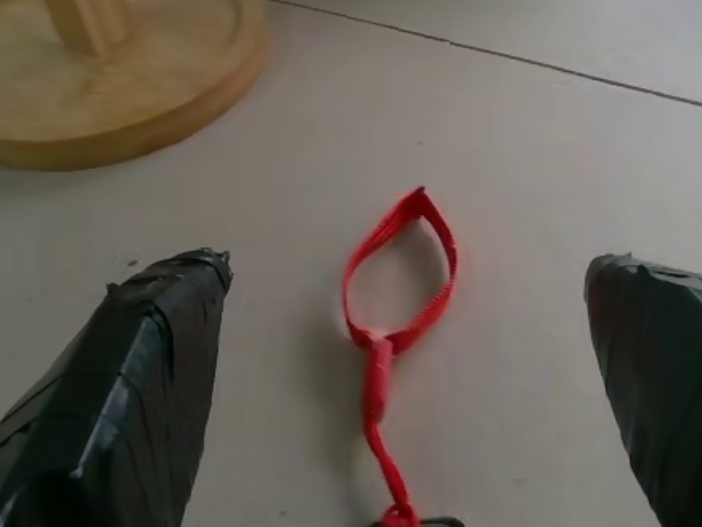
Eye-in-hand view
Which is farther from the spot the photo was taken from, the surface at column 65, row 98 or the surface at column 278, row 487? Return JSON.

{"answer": "surface at column 65, row 98"}

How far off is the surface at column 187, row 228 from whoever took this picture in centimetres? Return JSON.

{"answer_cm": 19.6}

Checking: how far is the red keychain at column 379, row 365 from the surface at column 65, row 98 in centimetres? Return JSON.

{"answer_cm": 15.3}

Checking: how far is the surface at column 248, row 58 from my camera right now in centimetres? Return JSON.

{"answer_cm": 23.4}

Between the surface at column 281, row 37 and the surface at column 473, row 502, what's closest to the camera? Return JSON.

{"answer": "surface at column 473, row 502"}

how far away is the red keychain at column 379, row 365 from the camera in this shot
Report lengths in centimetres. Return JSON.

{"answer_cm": 15.2}

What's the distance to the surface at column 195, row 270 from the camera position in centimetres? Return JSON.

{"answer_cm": 8.9}

